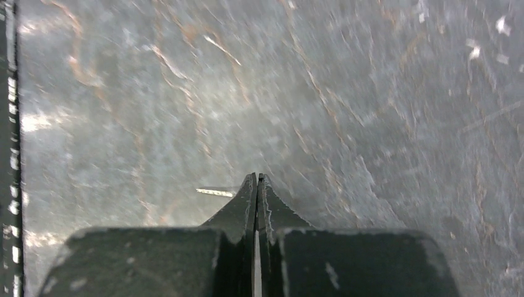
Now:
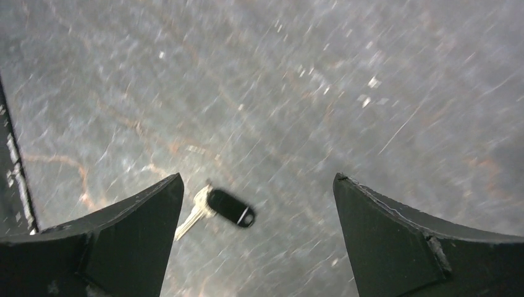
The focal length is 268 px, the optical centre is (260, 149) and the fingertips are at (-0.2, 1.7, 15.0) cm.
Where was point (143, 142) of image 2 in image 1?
[152, 14]
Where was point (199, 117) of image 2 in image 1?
[231, 3]
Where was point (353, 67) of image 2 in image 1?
out of view
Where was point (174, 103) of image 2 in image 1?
out of view
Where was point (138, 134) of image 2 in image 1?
[151, 1]
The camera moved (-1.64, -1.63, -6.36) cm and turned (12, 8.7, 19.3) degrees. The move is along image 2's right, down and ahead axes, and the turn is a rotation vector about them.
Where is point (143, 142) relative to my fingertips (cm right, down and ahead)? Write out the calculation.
Match in image 1: (152, 14)
Lens distortion: small
Without the rotation = (152, 14) rotated by (-12, -8.7, -19.3) degrees = (80, 119)
Shift in x = 80 − 143 = -63 px
Pixels from centre = 80 − 260 = -180 px
Depth = (focal length × move right − pixels from centre × move ahead) / shift = (268 × (-1.64) − (-180) × (-6.36)) / (-63) = (-439.52 − 1144.8) / (-63) = -1584.32 / (-63) = 25.1 cm
Right of the camera ≈ -11.1 cm
Down from the camera ≈ -0.6 cm
From the fingertips = (right, down, depth) − fingertips = (-11.1, -0.6, 25.1) − (-0.2, 1.7, 15.0) = (-10.9, -2.3, 10.1) cm
Between the fingers? no
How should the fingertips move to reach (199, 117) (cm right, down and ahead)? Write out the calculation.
Match in image 1: (231, 3)
Lens distortion: small
Without the rotation = (231, 3) rotated by (-12, -8.7, -19.3) degrees = (157, 87)
Shift in x = 157 − 199 = -42 px
Pixels from centre = 157 − 260 = -103 px
Depth = (focal length × move right − pixels from centre × move ahead) / shift = (268 × (-1.64) − (-103) × (-6.36)) / (-42) = (-439.52 − 655.08) / (-42) = -1094.6 / (-42) = 26.1 cm
Right of the camera = (x − centre x) × depth / focal length = (199 − 260) × 26.1 / 268 = -5.9 cm
Down from the camera = (y − centre y) × depth / focal length = (117 − 149) × 26.1 / 268 = -3.1 cm
From the fingertips = (right, down, depth) − fingertips = (-5.9, -3.1, 26.1) − (-0.2, 1.7, 15.0) = (-5.7, -4.8, 11.1) cm
Between the fingers? no
